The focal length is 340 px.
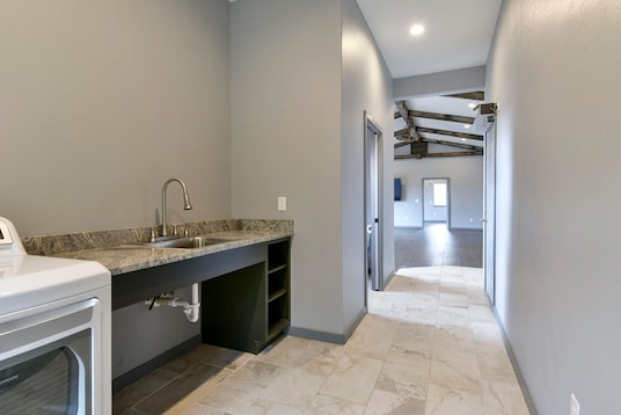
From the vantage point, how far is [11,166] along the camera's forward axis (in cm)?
145

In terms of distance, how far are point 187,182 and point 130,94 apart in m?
0.72

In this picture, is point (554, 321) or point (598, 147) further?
point (554, 321)

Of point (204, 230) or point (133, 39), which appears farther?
point (204, 230)

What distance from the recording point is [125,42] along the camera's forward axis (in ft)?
6.51

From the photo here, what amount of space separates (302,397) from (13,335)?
155 centimetres

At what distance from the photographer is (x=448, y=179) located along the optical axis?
42.4 ft

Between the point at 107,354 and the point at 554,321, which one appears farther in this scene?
the point at 554,321

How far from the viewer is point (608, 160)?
1093 millimetres

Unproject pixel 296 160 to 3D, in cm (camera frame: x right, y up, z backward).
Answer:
(-13, 39, -279)

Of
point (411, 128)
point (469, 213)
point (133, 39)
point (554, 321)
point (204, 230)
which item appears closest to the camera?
point (554, 321)

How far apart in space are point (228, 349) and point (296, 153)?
5.39 feet

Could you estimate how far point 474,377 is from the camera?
2272 mm

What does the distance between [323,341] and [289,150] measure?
62.8 inches

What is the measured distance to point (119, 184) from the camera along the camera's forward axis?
1.96 meters

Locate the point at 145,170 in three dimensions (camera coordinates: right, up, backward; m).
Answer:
(-1.09, 0.24, -2.12)

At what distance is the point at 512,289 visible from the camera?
261 centimetres

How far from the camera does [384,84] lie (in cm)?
440

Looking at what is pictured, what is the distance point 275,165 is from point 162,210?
1019mm

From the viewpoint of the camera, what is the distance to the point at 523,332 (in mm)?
2205

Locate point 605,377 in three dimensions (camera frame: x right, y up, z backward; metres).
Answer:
(0.89, -0.52, -1.09)

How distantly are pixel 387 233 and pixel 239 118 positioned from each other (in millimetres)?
2704

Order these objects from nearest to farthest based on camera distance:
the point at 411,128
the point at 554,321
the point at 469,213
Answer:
the point at 554,321 < the point at 411,128 < the point at 469,213
